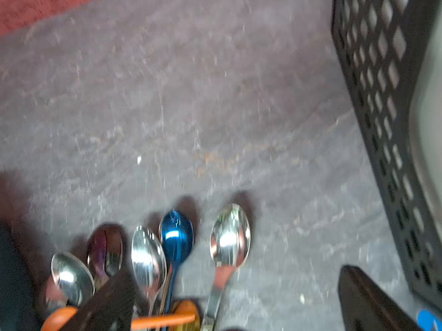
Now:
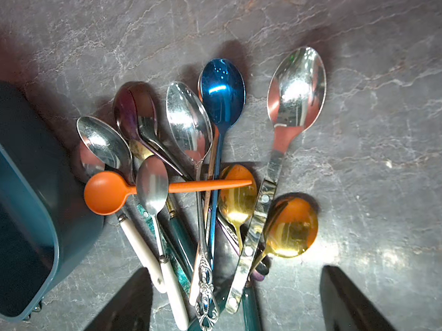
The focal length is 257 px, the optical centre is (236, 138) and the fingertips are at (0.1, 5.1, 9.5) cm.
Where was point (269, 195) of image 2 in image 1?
[208, 330]
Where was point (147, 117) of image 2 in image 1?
[115, 254]
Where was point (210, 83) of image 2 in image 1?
[167, 228]
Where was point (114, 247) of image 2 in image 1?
out of view
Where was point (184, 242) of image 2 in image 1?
out of view
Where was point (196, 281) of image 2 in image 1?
out of view
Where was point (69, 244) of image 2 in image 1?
out of view
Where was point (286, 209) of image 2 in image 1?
out of view
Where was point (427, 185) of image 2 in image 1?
[332, 317]
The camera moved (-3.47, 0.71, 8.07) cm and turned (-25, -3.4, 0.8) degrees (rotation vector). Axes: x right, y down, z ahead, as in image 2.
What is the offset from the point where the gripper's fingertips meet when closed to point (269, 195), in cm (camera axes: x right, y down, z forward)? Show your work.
In image 1: (208, 330)
Lens distortion: small
Corrected for the turn = (208, 330) rotated by (25, 3.4, -0.8) degrees = (229, 191)
Disparity in x = 229 - 269 = -40 px
Pixels from centre = 229 - 236 = -7 px
Depth = (focal length * move right - pixels from centre * move ahead) / disparity = (257 * (-3.47) - (-7) * 8.07) / (-40) = (-891.79 - (-56.49)) / (-40) = -835.3 / (-40) = 20.9 cm
Right of the camera ≈ 2.7 cm
Down from the camera ≈ 4.3 cm
Offset = (right, down, depth) - fingertips = (2.7, 4.3, 20.9) - (0.1, 5.1, 9.5) = (2.6, -0.8, 11.4) cm
Would the fingertips close on that exact spot? no
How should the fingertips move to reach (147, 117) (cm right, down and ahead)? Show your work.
In image 1: (115, 254)
Lens distortion: small, but non-square pixels can throw off triangulation
Depth ≈ 23.6 cm
Right of the camera ≈ -8.1 cm
Down from the camera ≈ -1.7 cm
Offset = (right, down, depth) - fingertips = (-8.1, -1.7, 23.6) - (0.1, 5.1, 9.5) = (-8.2, -6.8, 14.1) cm
Would the fingertips close on that exact spot? no
